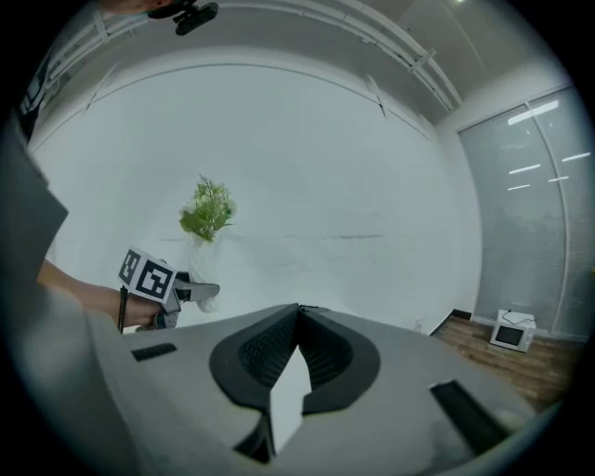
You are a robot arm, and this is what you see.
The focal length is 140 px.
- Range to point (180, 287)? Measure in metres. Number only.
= 0.213
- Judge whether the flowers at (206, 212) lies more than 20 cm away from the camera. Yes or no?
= yes
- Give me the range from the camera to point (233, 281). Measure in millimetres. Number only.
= 492
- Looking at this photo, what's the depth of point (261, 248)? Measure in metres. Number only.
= 0.532
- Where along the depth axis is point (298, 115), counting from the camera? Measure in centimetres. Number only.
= 62.2
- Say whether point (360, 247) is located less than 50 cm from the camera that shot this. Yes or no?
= no
